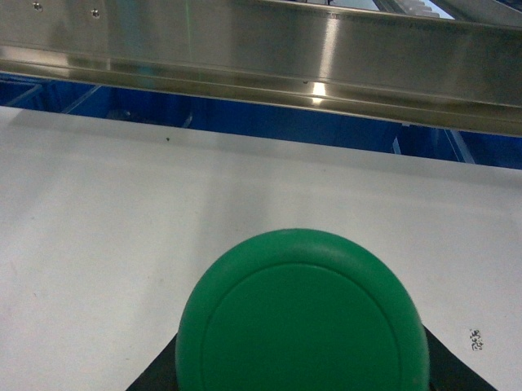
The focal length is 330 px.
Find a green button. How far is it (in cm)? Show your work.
Pixel: (302, 318)
Endpoints: (184, 309), (416, 309)
Apparent size = 416 - 184 = 232 px
Actual size ~ 4.7 cm
Distance from the camera = focal length * actual size / apparent size = 330 * 4.7 / 232 = 6.7 cm
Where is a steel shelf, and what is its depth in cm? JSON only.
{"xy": [261, 49], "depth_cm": 31.2}
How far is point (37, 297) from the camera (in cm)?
28.7
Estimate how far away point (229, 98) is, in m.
0.33
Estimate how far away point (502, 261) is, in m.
0.34
